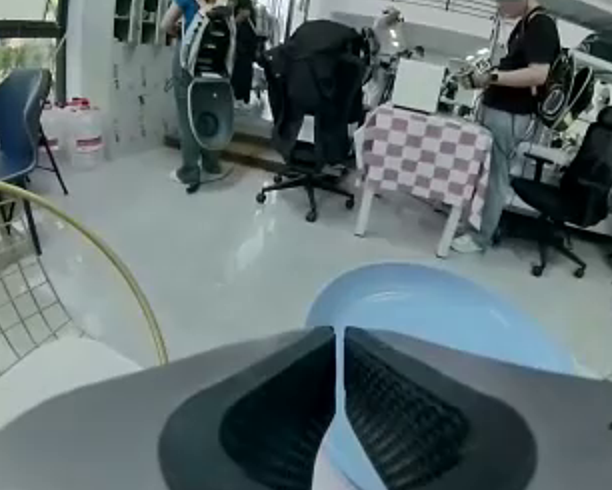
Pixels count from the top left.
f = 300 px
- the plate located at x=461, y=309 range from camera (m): 0.29
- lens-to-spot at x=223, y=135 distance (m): 1.89
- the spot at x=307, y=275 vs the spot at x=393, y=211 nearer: spot at x=307, y=275
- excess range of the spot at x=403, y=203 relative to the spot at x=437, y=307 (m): 1.91
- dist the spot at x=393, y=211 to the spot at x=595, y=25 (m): 2.27
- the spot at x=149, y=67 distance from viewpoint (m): 2.12
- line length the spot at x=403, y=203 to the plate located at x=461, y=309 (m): 2.03
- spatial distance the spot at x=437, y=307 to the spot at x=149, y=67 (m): 2.79
